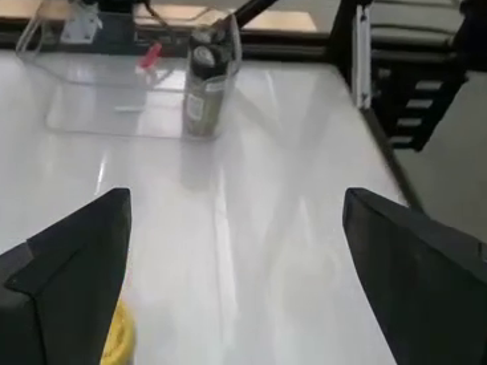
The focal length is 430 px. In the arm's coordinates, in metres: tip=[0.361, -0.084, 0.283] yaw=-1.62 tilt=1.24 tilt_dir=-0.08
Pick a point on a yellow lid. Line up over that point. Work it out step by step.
Yellow lid: pixel (124, 343)
Where the gripper would land: below the picture
Offset right in the picture ≈ -0.038 m
Offset up in the picture ≈ 0.043 m
Picture right, in the arm's axes = (cos(yaw), sin(yaw)) = (cos(-1.62), sin(-1.62)) = (-0.049, -0.999)
Picture up, in the arm's axes = (-sin(yaw), cos(yaw)) = (0.999, -0.049)
Move = offset right × picture right + offset up × picture up = -0.038 × (-0.049, -0.999) + 0.043 × (0.999, -0.049) = (0.045, 0.036) m
Goal = tip + move = (0.361, -0.084) + (0.045, 0.036) = (0.406, -0.048) m
Distance to move = √(0.045² + 0.036²) = 0.058 m
Lined up before moving (within 0.02 m)? 0.058 ≥ 0.02, so no
